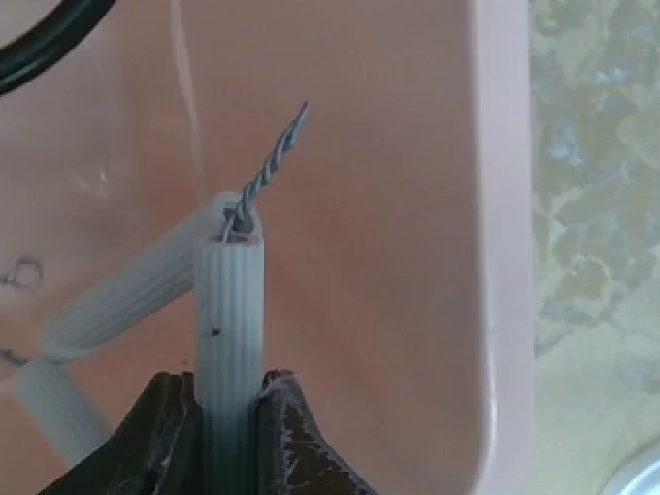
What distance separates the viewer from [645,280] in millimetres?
395

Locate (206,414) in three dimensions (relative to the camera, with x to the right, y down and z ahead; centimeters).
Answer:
(-1.8, 2.4, 11.7)

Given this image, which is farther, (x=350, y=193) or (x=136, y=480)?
(x=350, y=193)

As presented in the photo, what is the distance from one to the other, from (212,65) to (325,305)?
0.213 feet

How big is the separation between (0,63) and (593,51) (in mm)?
279

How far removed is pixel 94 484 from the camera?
0.291ft

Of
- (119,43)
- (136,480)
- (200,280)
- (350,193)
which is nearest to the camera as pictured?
(136,480)

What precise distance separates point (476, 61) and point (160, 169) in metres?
0.135

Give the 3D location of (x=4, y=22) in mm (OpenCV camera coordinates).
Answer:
(-88, -61, 219)

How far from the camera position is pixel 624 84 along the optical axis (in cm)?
35.2

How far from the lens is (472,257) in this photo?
5.38 inches

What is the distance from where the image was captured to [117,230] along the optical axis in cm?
25.1

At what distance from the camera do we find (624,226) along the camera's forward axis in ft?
1.237

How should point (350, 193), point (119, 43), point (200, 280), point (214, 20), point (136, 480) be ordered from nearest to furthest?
point (136, 480) → point (200, 280) → point (350, 193) → point (214, 20) → point (119, 43)

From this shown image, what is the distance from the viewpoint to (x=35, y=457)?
0.810ft

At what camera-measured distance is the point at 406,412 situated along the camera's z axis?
0.164m

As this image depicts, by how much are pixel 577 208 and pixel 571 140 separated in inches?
1.20

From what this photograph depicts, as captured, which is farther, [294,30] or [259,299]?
[294,30]

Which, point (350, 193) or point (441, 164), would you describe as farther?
point (350, 193)

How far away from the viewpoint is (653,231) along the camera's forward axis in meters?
0.389

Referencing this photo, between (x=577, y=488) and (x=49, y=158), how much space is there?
306 mm

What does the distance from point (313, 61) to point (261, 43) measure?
0.070ft

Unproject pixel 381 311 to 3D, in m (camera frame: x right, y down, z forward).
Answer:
(0.010, 0.013, 0.165)
